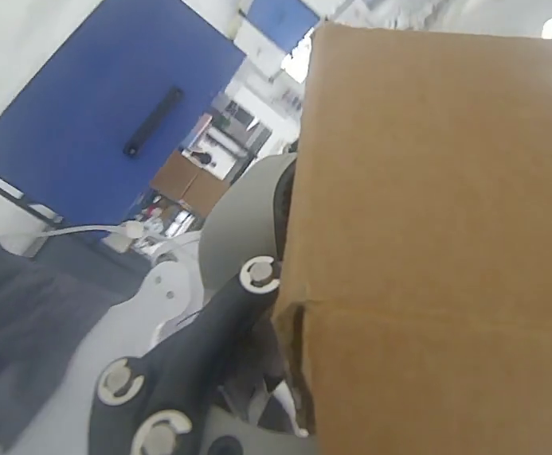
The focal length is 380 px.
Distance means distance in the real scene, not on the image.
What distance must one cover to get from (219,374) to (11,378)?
683 millimetres

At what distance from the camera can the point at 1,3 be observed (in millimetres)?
335

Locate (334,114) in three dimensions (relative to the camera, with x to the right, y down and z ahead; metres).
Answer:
(0.013, -0.025, 0.080)

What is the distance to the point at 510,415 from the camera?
5.3 centimetres

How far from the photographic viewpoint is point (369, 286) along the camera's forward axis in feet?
0.204

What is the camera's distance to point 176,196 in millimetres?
774

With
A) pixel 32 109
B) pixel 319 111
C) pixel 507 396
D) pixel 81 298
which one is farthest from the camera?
pixel 81 298

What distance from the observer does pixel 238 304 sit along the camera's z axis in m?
0.084

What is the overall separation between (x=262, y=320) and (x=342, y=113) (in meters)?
0.048

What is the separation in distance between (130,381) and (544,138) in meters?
0.097

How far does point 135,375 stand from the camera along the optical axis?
0.254 feet

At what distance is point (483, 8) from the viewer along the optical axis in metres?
5.206

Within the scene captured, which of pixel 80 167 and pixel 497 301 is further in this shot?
pixel 80 167

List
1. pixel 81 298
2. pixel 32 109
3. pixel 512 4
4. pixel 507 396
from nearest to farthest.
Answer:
pixel 507 396, pixel 32 109, pixel 81 298, pixel 512 4

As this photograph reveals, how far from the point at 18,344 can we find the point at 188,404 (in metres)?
0.718

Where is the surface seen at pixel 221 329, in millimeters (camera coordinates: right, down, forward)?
(-11, 21, 81)

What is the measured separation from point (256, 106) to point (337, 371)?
22.244 ft

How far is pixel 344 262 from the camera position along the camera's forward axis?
2.53 inches

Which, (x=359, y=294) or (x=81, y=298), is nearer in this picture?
(x=359, y=294)

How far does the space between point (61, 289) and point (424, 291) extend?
813 mm

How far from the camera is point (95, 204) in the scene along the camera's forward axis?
613 mm

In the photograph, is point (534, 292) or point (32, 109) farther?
point (32, 109)

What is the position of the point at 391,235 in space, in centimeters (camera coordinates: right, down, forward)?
(2.0, 0.1, 6.6)
